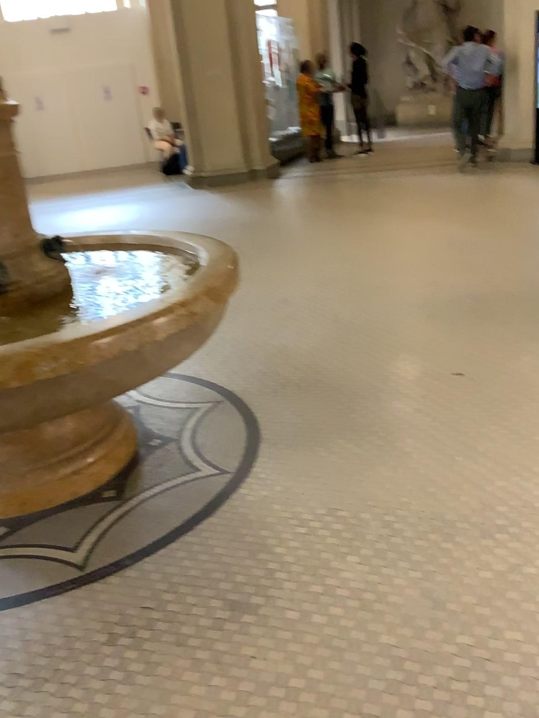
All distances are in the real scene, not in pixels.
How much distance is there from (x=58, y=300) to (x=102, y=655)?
131 centimetres

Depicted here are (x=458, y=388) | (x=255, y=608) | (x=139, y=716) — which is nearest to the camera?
(x=139, y=716)

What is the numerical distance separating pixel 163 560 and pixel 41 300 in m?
1.07

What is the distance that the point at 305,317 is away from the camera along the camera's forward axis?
178 inches

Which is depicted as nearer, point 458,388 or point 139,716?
point 139,716

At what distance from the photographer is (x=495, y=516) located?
240cm

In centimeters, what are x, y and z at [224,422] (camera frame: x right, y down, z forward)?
(-20, 29, 327)

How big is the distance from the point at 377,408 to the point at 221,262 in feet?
3.32

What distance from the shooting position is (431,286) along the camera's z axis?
4.86m

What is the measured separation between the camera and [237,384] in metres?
3.65

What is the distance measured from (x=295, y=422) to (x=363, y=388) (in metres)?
0.45

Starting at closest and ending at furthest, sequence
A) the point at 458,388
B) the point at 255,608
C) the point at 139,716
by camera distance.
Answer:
the point at 139,716 → the point at 255,608 → the point at 458,388

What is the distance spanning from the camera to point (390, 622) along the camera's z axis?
6.58 feet

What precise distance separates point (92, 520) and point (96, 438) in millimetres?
399

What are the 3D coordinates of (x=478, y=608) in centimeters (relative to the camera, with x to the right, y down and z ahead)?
(58, 69, 202)

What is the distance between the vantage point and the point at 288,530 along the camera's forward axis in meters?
2.45

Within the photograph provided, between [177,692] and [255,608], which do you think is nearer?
[177,692]

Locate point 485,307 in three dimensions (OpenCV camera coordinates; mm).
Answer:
(1305, -314, 4395)

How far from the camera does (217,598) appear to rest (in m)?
2.17

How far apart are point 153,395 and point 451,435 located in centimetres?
144

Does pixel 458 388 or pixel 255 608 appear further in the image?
pixel 458 388

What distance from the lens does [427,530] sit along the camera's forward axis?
237cm

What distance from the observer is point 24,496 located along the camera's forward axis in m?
2.71
